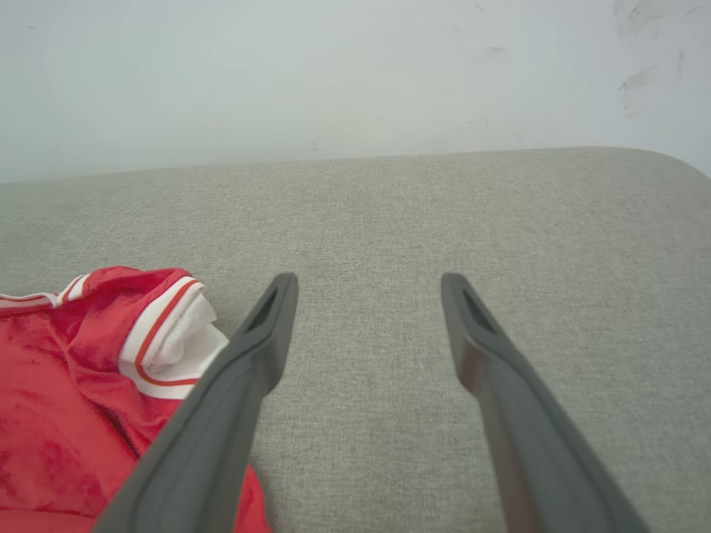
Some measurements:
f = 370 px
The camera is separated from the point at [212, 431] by 6 cm.
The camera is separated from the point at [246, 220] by 34 cm.
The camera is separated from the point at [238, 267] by 29 cm.
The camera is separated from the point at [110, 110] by 57 cm.
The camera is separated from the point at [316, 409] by 20 cm.
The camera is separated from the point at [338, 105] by 54 cm.
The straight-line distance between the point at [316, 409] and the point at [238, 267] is 14 cm.
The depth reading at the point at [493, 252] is 28 cm.
